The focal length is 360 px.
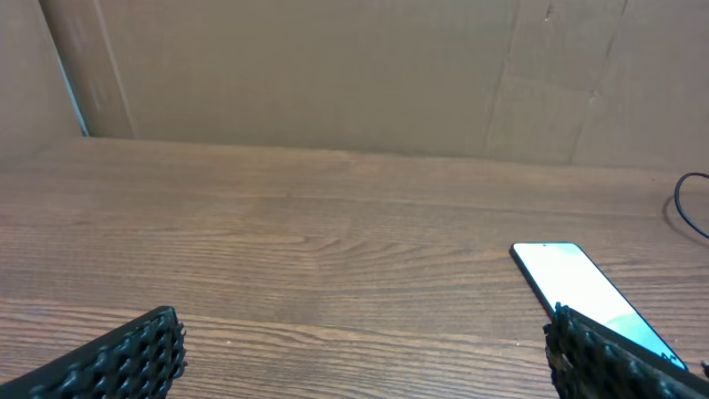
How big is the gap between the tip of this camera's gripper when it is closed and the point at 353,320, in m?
0.22

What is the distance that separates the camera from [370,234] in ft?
1.36

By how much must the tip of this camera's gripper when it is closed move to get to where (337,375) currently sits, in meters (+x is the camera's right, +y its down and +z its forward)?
(-0.012, 0.094, 0.167)

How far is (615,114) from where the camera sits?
55.7 cm

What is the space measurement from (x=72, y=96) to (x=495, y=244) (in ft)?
2.53

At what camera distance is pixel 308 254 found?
1.242ft

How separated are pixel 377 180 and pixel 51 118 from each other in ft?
1.94

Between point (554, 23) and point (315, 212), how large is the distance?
0.43 metres

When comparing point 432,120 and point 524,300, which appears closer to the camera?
point 524,300

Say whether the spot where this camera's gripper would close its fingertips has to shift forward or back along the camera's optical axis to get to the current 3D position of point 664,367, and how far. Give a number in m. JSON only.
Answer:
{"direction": "back", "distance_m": 0.032}

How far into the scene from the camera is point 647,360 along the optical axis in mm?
66

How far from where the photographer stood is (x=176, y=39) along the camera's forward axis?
58.1cm

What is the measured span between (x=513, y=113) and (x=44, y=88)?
79.1cm

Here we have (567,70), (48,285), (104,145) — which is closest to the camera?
(48,285)

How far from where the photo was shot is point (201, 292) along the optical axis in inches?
12.96

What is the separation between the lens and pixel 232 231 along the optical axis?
410 mm

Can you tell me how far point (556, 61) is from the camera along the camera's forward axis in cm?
52.7

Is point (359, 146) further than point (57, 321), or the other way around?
point (359, 146)

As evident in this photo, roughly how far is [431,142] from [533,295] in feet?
1.10

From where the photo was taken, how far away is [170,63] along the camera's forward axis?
0.60 metres

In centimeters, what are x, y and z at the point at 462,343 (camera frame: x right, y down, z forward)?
(8.6, 11.5, 28.9)

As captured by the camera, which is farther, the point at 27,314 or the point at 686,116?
the point at 686,116

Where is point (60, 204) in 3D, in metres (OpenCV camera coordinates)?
(-0.373, 0.005, 0.451)

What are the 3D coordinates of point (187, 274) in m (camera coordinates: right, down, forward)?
(-0.163, 0.072, 0.349)

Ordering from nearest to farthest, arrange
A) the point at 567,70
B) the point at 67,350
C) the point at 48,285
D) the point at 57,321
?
the point at 67,350
the point at 57,321
the point at 48,285
the point at 567,70

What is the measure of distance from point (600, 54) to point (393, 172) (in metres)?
0.34

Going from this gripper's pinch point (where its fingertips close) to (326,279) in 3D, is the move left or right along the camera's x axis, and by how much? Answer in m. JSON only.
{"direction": "left", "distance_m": 0.027}
